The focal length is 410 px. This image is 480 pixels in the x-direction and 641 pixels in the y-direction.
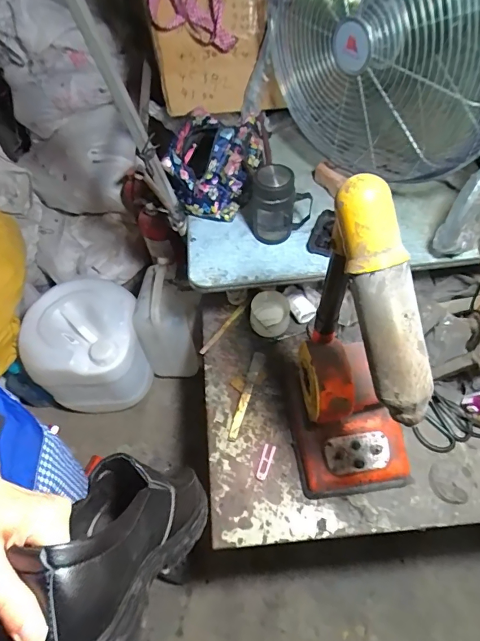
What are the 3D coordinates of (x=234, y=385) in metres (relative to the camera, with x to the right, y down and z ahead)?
(-0.011, 0.139, 0.872)

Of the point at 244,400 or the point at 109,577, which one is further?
the point at 244,400

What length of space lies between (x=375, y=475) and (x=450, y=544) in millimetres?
526

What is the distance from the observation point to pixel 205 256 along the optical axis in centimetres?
82.4

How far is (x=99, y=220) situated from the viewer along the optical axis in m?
1.46

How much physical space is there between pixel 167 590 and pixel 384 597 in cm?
52.3

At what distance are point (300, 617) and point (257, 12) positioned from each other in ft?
4.38

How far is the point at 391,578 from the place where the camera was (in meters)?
0.99

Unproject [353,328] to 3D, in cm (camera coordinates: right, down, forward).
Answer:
(24.8, 1.8, 89.6)

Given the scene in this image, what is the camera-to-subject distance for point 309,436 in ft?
2.38

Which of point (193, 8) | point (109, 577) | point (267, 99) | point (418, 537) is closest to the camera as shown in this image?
point (109, 577)

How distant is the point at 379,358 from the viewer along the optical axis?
16.97 inches

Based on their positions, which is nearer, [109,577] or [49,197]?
[109,577]

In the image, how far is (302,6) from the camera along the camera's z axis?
667 mm

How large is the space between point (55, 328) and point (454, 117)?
999mm

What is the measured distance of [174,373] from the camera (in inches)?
50.80

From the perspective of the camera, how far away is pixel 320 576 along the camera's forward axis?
39.82 inches

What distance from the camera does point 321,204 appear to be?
2.958ft

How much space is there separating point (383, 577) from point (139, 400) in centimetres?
79.1

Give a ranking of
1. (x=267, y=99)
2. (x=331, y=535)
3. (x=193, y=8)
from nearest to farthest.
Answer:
(x=331, y=535) → (x=193, y=8) → (x=267, y=99)

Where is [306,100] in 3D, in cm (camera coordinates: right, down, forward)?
(14.0, -46.1, 85.8)

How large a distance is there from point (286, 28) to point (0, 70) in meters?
0.95
